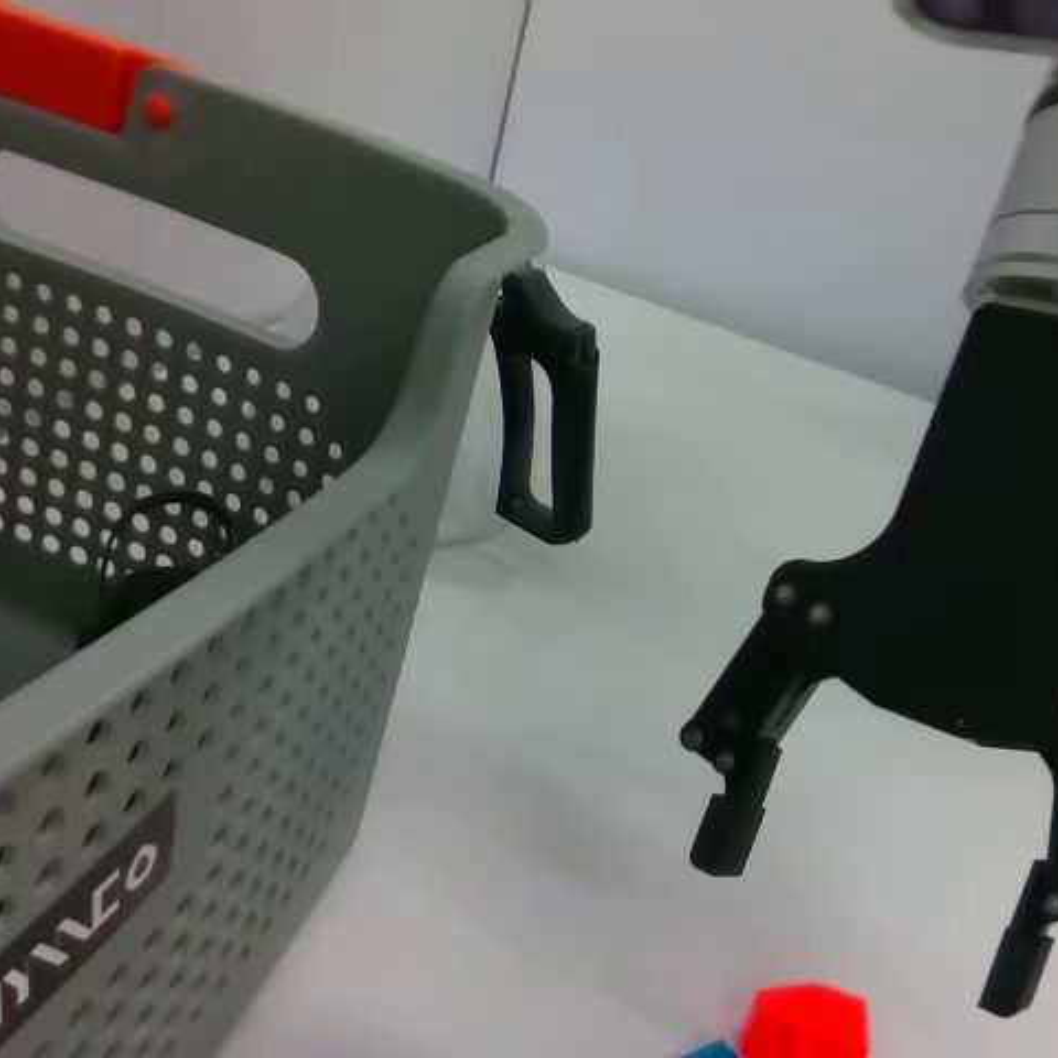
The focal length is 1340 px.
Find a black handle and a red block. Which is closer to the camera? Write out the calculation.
Black handle: pixel (536, 329), depth ≈ 52.2 cm
Red block: pixel (805, 1019), depth ≈ 36.7 cm
Comparison: 36.7 < 52.2
Closer to the camera: red block
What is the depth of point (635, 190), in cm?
93.2
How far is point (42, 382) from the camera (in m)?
0.410
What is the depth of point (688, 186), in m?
0.920
